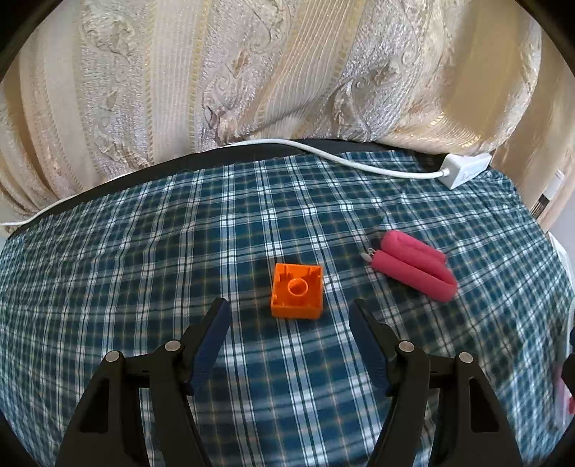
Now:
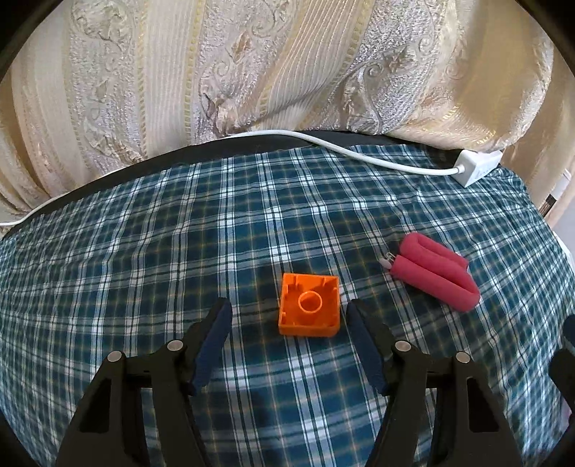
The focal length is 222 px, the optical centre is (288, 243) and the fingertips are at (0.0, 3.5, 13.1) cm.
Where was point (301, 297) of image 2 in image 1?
[290, 283]
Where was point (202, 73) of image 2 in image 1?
[205, 87]
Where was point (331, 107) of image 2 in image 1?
[323, 117]
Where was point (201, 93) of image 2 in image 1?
[204, 105]
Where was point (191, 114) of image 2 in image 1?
[195, 125]
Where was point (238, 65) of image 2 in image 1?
[237, 80]
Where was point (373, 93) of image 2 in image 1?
[360, 105]
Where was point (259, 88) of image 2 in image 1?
[257, 101]
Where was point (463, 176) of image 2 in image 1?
[448, 178]
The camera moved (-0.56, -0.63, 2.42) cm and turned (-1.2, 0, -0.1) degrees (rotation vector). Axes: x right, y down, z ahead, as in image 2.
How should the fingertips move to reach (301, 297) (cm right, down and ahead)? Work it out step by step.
Same point in image 1: (290, 283)
Lens distortion: small
With the camera's turn undone = (290, 283) rotated by (1.2, 0, 0.1) degrees = (290, 278)
Disparity in y = 278 - 297 = -19 px
Pixels from centre = 278 - 243 = 35 px
Depth = (focal length × move down - pixels from centre × move ahead) / disparity = (222 × (-0.63) - 35 × 2.42) / (-19) = (-139.86 - 84.7) / (-19) = -224.56 / (-19) = 11.8 cm
Right of the camera = (x - centre x) × depth / focal length = (301 - 288) × 11.8 / 222 = 0.7 cm
Down from the camera = (y - centre y) × depth / focal length = (297 - 243) × 11.8 / 222 = 2.9 cm
Offset = (right, down, depth) - fingertips = (0.7, 2.9, 11.8) - (0.0, 3.5, 13.1) = (0.7, -0.6, -1.3) cm
Would the fingertips close on that exact spot? yes
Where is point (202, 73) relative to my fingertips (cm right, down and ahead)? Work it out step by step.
Same point in image 1: (205, 87)
Lens distortion: too large to triangulate
Estimated depth ≈ 16.6 cm
Right of the camera ≈ -8.9 cm
Down from the camera ≈ -17.7 cm
Offset = (right, down, depth) - fingertips = (-8.9, -17.7, 16.6) - (0.0, 3.5, 13.1) = (-8.9, -21.2, 3.5) cm
Would the fingertips close on that exact spot? no
